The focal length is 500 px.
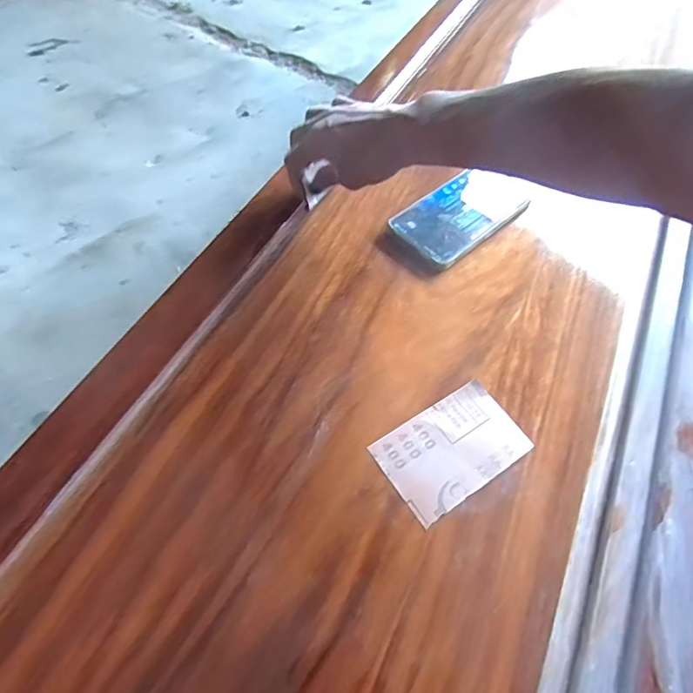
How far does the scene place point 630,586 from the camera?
0.339m

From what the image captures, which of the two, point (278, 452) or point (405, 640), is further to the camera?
point (278, 452)

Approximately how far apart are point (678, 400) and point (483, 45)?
22.70 inches

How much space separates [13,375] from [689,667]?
75.6 centimetres

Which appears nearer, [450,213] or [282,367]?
[282,367]

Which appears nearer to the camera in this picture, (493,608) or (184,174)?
(493,608)

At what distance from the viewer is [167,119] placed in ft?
3.135

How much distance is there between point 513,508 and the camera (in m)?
0.369

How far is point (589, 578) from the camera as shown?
34.9cm

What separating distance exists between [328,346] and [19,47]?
1114mm

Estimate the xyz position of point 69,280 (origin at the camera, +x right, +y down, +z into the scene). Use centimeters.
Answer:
(-41.6, -9.9, 75.1)

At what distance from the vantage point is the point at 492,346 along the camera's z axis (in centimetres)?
44.6

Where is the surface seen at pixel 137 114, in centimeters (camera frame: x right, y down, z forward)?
(-39.5, -43.9, 94.9)

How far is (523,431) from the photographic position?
1.333ft

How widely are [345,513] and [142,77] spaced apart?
1.015m

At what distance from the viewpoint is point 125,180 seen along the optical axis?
2.850 ft

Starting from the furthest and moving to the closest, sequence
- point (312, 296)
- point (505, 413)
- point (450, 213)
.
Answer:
1. point (450, 213)
2. point (312, 296)
3. point (505, 413)

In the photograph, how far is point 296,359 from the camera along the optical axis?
1.395 feet

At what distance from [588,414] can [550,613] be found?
0.162 meters

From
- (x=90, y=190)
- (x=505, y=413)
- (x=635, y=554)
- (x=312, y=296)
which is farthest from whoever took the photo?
(x=90, y=190)

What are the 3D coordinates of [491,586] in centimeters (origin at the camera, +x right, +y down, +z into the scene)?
(9.8, 16.3, 34.0)

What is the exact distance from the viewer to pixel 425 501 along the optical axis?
0.369 meters

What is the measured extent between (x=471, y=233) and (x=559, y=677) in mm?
375
